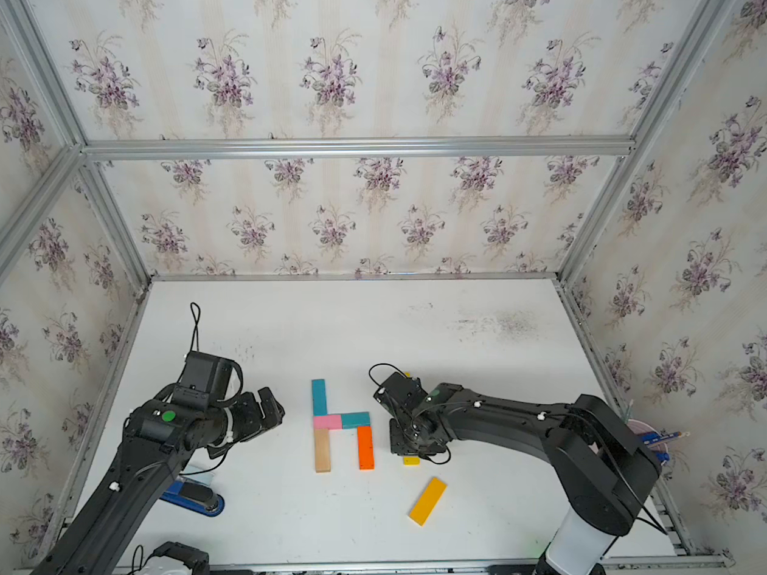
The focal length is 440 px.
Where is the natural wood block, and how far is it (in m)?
(322, 442), 0.916 m
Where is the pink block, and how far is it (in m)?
(329, 422), 0.942 m
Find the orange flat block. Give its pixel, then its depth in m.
(366, 461), 0.891 m
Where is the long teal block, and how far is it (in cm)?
(320, 408), 96.9 cm
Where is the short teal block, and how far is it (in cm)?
(350, 420), 94.2 cm
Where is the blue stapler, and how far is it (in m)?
(199, 499), 0.804 m
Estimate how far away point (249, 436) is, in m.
0.682
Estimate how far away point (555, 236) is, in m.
1.189
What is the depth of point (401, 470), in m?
0.888
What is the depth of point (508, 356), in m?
1.084
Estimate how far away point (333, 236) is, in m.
1.181
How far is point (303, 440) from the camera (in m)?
0.933
